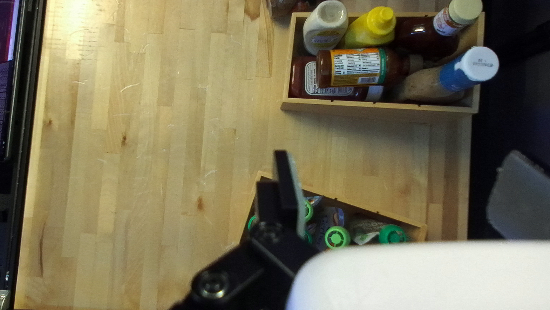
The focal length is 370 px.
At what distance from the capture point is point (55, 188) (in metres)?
0.610

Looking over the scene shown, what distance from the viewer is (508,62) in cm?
83.6

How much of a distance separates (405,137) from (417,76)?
14.7 cm

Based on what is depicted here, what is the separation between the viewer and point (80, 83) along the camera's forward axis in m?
0.625

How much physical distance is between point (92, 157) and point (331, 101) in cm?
41.5

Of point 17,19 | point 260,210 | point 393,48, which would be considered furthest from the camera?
point 17,19

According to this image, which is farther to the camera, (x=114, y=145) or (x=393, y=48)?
(x=114, y=145)

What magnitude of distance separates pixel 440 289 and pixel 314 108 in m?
0.543

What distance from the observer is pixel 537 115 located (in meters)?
0.751

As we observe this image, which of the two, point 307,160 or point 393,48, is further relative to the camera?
point 307,160

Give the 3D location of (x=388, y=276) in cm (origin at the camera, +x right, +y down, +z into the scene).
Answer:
(2.6, 2.7, 8.5)

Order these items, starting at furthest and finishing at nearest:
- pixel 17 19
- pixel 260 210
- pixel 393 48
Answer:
pixel 17 19
pixel 393 48
pixel 260 210

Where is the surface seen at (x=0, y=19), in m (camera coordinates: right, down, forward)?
(-0.497, -0.245, 0.631)

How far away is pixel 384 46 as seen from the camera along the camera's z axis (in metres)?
0.549

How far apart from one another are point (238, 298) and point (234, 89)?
565 mm

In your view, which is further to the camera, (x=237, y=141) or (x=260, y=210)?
(x=237, y=141)

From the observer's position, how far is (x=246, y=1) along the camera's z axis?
0.656 metres

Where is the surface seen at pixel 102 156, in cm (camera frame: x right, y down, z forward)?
(-30.0, 0.3, 62.0)

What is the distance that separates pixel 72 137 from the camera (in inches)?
24.33

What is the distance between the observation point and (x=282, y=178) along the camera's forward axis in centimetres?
14.2

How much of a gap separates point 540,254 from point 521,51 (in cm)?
86.1

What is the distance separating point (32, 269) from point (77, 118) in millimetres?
270

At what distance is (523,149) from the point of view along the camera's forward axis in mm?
775
